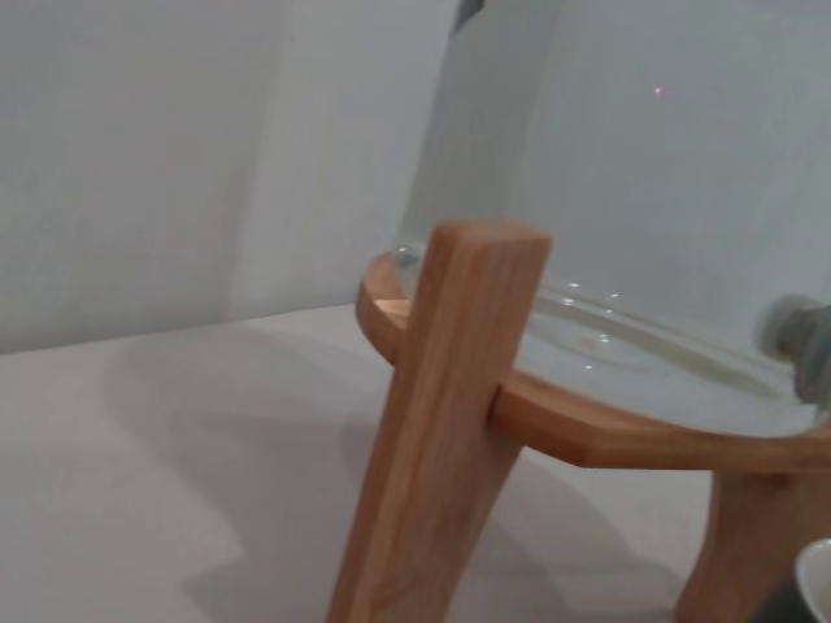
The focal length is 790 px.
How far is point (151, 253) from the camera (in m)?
0.394
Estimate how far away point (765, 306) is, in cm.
21.3
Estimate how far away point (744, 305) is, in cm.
21.6
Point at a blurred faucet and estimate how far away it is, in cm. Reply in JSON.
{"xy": [805, 340], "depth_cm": 20.2}
